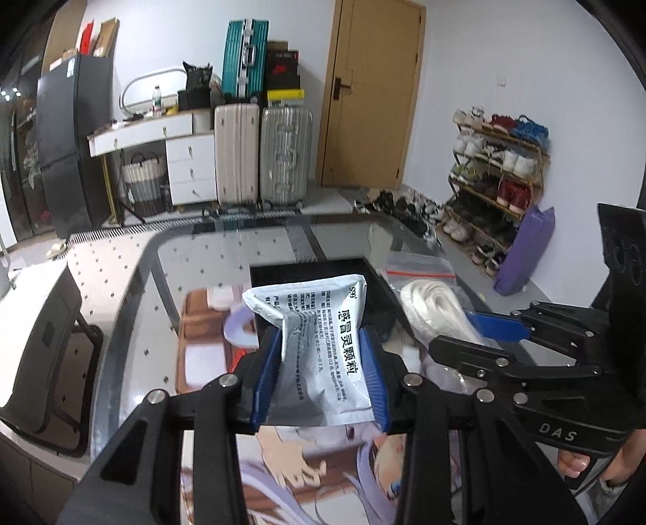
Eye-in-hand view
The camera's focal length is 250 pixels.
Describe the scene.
A black gripper with blue inner pads is around a white printed packet above a glass-topped table with a colourful illustrated mat. A clear bag holding a coiled white cable is also on the table. Behind it are suitcases, a white dressing table, a closed door and a rack of shoes.
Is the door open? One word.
No
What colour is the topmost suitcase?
Teal
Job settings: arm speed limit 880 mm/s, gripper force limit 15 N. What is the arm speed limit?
The arm speed limit is 880 mm/s.
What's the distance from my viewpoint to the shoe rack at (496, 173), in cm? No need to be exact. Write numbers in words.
one hundred twenty-three centimetres
